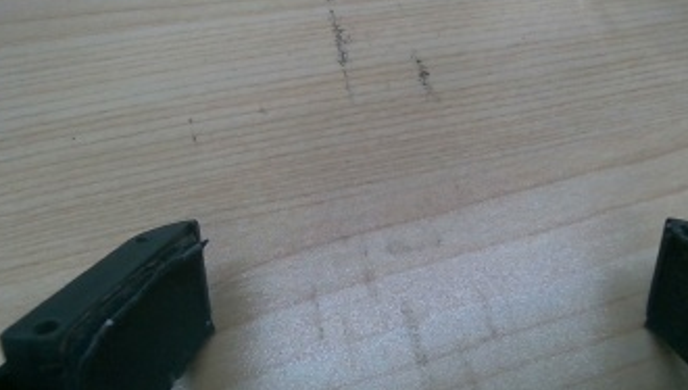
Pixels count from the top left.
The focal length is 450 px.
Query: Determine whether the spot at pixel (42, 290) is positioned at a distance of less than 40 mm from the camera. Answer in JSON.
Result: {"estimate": false}
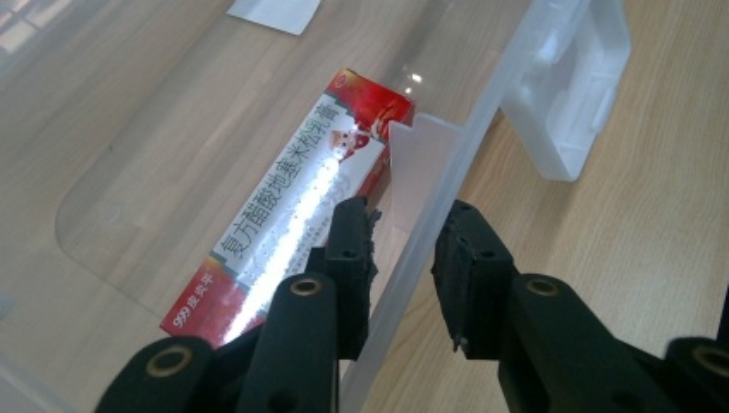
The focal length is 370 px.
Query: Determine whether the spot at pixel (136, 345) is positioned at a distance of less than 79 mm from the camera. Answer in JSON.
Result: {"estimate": false}
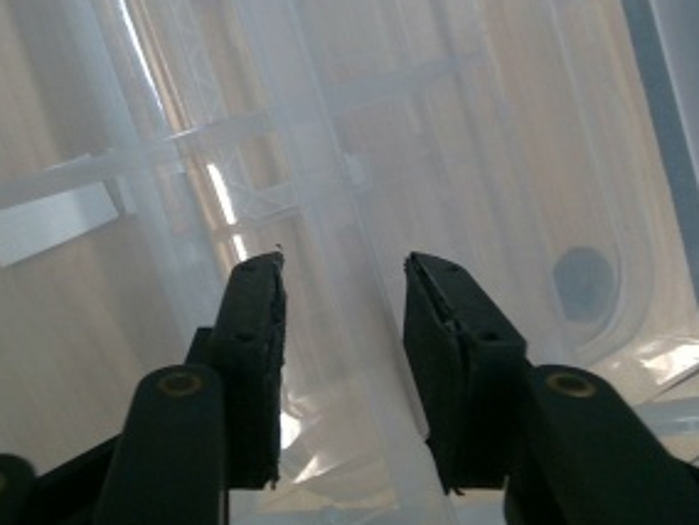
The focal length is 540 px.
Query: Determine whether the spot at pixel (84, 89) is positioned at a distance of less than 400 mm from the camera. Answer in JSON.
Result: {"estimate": true}
